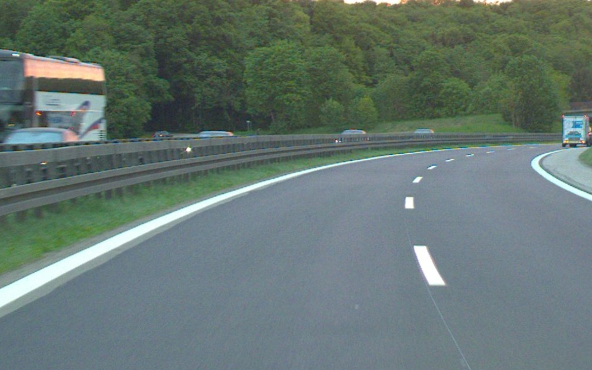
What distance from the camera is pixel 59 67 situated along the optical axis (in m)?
65.6

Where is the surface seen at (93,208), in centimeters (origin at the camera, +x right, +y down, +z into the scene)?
(-300, 35, 3034)

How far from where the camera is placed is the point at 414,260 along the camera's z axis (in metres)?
22.3

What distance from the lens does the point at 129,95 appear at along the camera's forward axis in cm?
7733

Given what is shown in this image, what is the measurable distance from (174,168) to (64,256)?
16373 mm

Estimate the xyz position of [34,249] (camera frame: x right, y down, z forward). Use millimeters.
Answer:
(-2826, 694, 22114)

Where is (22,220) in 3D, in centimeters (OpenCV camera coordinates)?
(-341, 45, 2554)

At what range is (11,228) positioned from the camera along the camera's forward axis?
2448cm

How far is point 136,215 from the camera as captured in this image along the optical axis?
99.3 feet

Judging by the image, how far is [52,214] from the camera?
91.9 ft

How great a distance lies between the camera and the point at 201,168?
4274 centimetres

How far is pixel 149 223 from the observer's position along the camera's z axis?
2951cm

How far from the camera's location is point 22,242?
75.6ft
